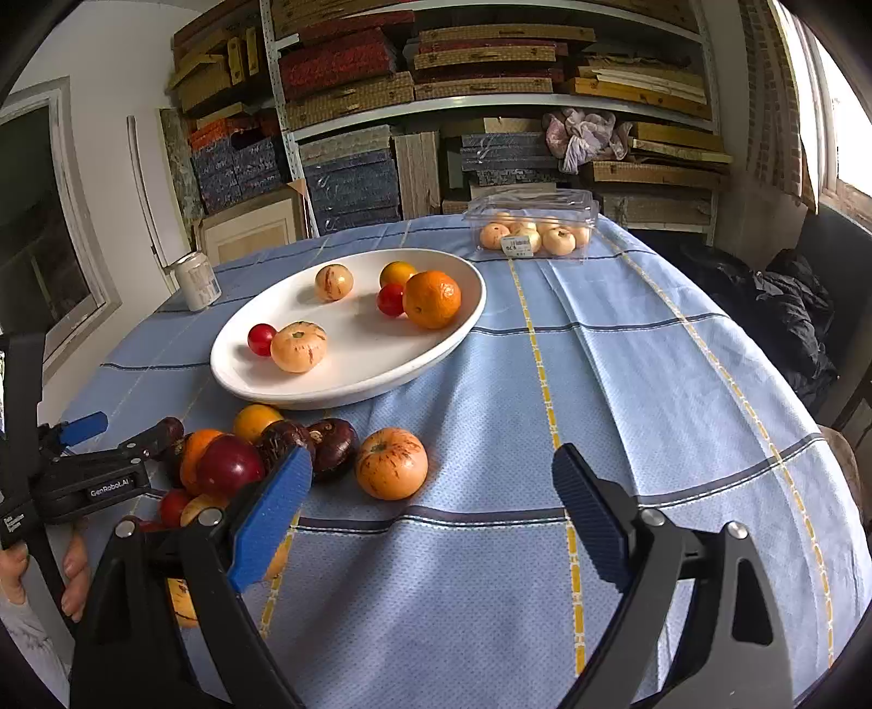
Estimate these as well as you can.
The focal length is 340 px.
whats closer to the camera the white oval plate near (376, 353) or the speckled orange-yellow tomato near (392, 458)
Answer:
The speckled orange-yellow tomato.
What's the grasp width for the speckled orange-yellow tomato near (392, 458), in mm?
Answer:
About 37mm.
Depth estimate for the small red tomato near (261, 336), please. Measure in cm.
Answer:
About 27.4cm.
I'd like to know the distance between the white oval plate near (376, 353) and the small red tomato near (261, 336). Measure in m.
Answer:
About 0.109m.
